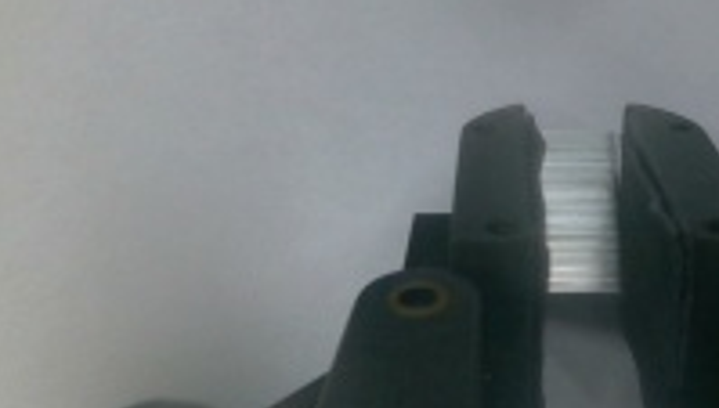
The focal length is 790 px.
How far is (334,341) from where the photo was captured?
11.3 cm

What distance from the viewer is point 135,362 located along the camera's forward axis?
0.12 m

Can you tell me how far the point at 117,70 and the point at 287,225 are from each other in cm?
4.4

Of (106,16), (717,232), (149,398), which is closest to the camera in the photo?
(717,232)

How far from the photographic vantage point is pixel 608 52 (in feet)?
0.40

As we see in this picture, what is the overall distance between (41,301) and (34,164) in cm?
2.4

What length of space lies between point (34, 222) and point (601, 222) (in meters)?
0.09

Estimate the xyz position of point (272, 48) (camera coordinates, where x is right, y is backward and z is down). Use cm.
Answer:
(-1.4, -13.6, -2.7)

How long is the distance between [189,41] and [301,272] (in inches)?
1.91

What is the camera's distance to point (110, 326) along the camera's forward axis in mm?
121

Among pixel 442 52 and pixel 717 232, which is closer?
pixel 717 232

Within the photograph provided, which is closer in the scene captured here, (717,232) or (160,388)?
(717,232)

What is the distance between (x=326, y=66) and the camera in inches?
5.22

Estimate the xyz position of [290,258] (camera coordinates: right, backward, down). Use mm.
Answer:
(-9, -120, 8)

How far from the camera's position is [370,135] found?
12.5 cm

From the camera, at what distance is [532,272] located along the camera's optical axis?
75 millimetres

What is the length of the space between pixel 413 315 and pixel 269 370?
5.0 centimetres

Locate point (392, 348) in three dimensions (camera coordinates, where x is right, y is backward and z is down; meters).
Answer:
(0.003, -0.066, 0.012)

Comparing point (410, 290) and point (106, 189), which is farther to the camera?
point (106, 189)

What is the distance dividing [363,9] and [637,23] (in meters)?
0.05

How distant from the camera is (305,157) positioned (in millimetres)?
126

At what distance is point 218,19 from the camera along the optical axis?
0.463 ft

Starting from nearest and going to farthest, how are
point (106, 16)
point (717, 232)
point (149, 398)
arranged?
1. point (717, 232)
2. point (149, 398)
3. point (106, 16)
